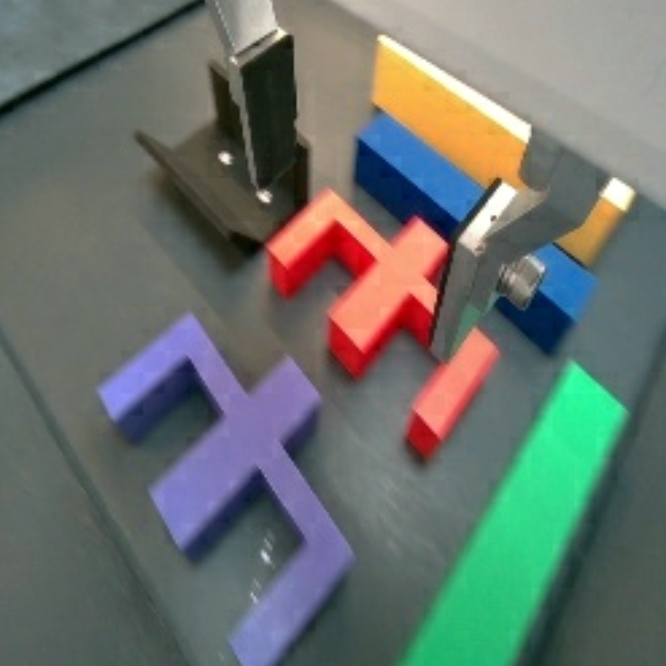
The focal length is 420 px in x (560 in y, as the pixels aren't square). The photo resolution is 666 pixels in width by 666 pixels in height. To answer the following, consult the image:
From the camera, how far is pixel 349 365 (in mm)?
295

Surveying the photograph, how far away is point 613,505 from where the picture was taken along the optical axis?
0.26 meters

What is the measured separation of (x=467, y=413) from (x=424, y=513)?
2.49 inches

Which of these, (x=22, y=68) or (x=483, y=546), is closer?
(x=483, y=546)

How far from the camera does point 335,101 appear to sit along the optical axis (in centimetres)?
43.1

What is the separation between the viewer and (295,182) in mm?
357

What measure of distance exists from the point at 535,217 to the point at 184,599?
0.764ft

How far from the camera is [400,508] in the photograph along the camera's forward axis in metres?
0.26

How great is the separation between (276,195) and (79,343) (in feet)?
0.57

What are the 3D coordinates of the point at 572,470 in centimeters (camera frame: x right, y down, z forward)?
(13.8, 5.9, 24.1)

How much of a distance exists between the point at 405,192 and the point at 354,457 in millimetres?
169

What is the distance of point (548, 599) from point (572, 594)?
0.53 inches

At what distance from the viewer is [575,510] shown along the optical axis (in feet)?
0.76

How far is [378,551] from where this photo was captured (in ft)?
0.83

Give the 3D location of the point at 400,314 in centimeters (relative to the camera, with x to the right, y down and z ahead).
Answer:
(4.8, -1.0, 30.2)

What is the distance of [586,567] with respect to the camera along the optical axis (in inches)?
9.59

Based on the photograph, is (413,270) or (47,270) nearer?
(413,270)

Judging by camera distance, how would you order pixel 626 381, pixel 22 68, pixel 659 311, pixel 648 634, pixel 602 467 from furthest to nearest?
pixel 22 68 → pixel 659 311 → pixel 626 381 → pixel 602 467 → pixel 648 634

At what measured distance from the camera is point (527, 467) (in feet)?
0.79

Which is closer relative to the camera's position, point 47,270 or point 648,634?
point 648,634

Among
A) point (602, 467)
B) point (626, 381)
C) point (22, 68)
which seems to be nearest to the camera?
point (602, 467)

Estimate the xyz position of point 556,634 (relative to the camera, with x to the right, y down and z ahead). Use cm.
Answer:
(12.2, 12.4, 23.0)

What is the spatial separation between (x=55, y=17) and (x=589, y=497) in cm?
56.2
